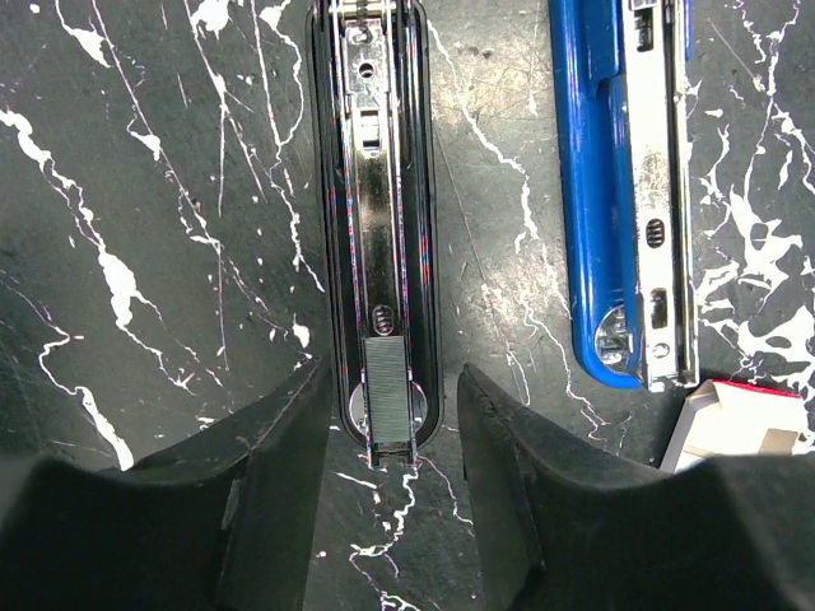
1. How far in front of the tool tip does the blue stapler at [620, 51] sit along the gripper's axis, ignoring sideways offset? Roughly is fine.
Measured along the approach axis, the fingertips are short of the blue stapler at [620, 51] by 6 cm.
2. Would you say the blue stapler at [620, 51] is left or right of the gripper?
Relative to my fingers, the blue stapler at [620, 51] is on my right.
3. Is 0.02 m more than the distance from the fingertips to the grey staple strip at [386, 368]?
Yep
